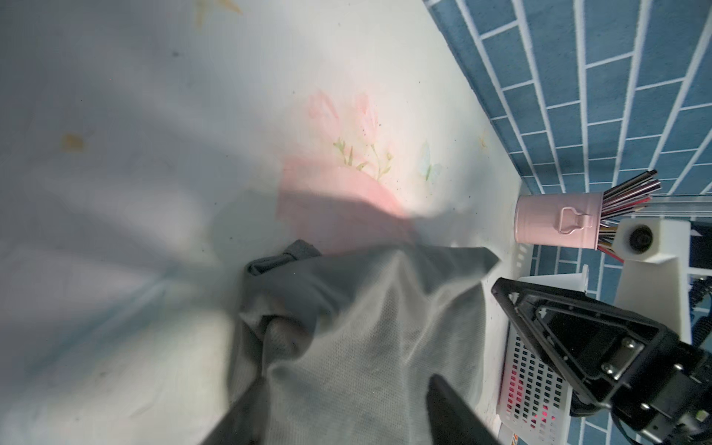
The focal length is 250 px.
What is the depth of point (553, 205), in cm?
44.6
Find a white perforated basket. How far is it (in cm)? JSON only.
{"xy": [535, 394], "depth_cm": 45.9}
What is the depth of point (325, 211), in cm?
15.5
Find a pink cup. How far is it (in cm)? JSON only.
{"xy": [554, 220], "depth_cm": 44.1}
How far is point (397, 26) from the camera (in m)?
0.189
